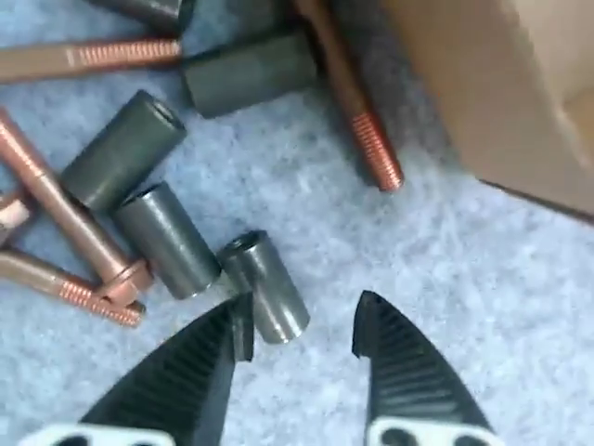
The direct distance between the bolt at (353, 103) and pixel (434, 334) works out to 9.4 centimetres.
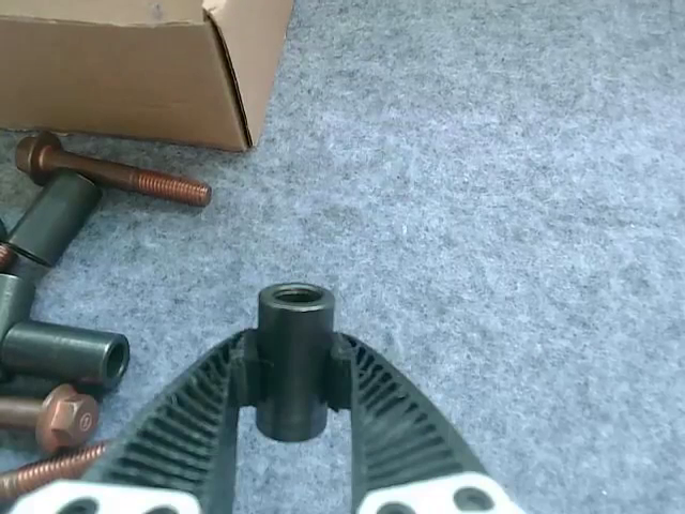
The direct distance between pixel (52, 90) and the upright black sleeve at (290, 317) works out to 12.8 centimetres.
